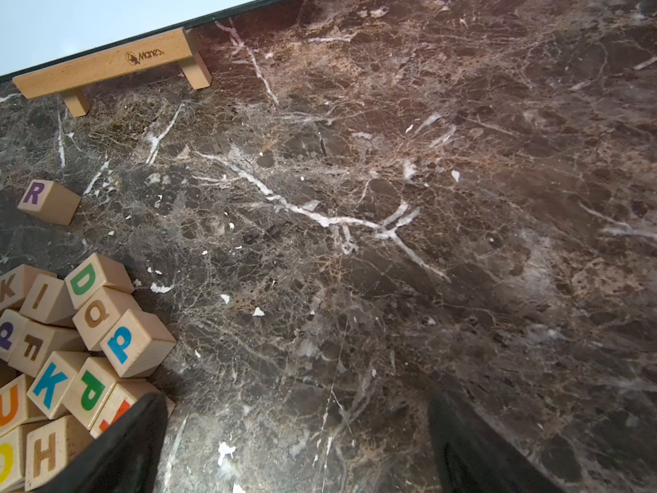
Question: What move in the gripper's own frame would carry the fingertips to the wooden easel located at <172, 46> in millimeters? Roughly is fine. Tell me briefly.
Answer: That's 106 millimetres left, 112 millimetres up and 232 millimetres forward.

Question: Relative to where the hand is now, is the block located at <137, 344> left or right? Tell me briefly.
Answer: It's left for the block located at <137, 344>.

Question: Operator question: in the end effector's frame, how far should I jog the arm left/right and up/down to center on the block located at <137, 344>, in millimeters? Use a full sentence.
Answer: It's 101 millimetres left and 54 millimetres down in the gripper's frame.

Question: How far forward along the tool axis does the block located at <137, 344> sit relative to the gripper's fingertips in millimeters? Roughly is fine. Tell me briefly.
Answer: Something like 77 millimetres.

